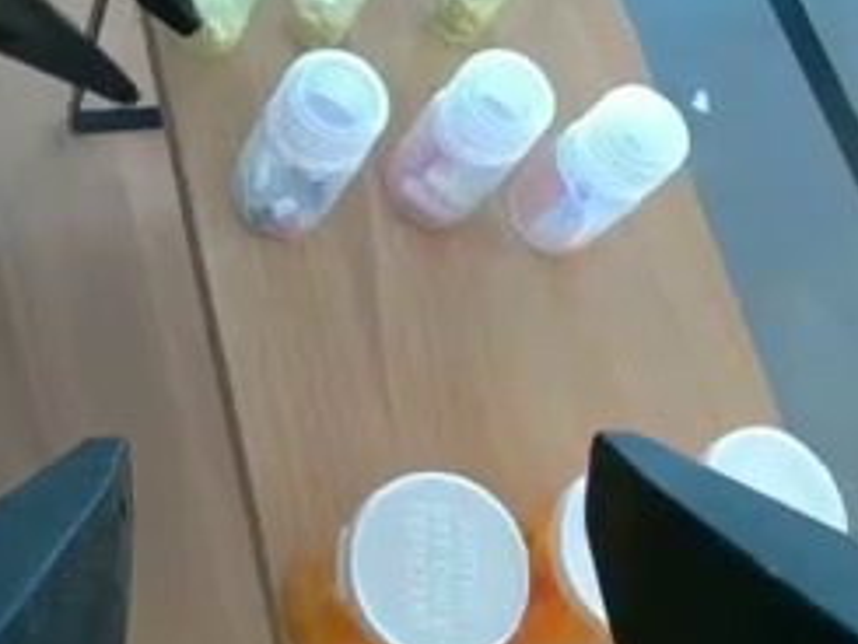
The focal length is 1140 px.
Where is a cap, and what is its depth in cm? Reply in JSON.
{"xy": [439, 551], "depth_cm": 26.8}
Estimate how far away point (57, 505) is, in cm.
8.7
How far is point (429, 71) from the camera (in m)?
0.414
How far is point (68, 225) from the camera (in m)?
0.509
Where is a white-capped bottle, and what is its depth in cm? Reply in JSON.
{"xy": [593, 173], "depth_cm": 35.6}
